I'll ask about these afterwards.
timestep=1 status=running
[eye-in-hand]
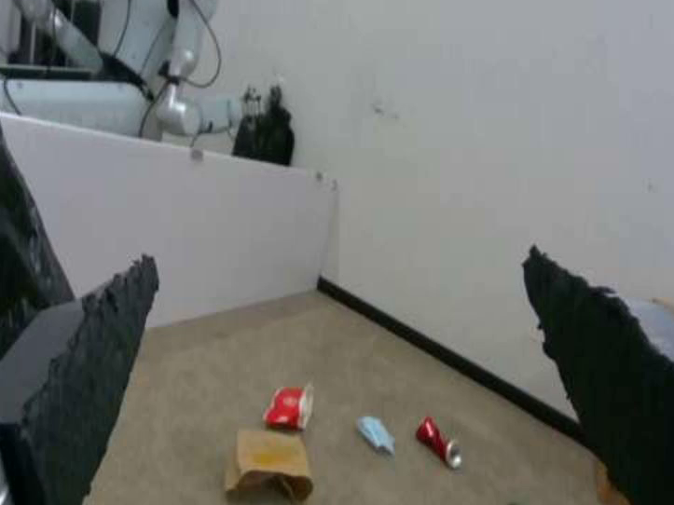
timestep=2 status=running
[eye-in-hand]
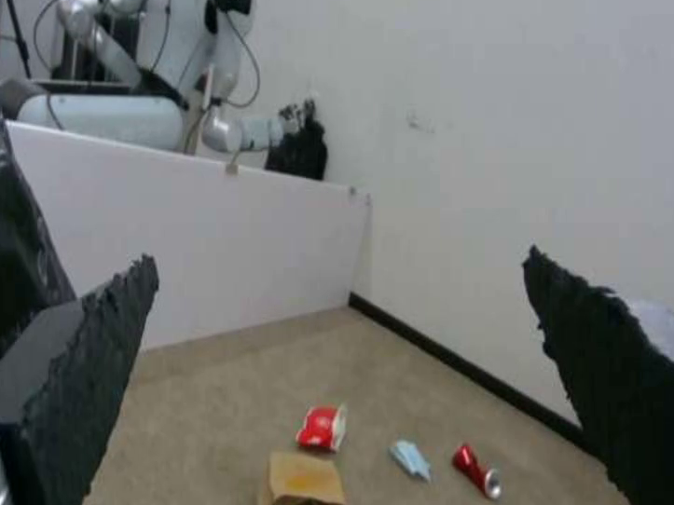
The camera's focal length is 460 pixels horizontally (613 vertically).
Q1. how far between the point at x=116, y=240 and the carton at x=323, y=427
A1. ~0.59 meters

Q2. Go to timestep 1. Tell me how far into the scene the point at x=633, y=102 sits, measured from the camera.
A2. Roughly 1.54 meters from the viewpoint.

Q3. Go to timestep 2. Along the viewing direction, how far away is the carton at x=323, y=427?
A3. 1.07 meters from the camera.

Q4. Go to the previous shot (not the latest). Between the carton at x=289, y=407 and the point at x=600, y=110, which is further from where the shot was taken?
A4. I think the point at x=600, y=110.

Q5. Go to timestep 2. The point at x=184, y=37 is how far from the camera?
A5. About 1.52 meters.

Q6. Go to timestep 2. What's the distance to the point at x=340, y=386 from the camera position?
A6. Estimated at 1.38 meters.

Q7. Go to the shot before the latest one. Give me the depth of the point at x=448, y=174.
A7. It's about 1.82 meters away.

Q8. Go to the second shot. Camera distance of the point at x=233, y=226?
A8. Roughly 1.33 meters.

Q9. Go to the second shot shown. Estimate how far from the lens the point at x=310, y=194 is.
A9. Close to 1.63 meters.

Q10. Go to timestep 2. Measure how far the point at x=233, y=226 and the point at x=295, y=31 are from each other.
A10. They're about 1.18 meters apart.

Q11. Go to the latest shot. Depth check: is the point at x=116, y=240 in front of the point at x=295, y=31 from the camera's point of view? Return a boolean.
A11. True

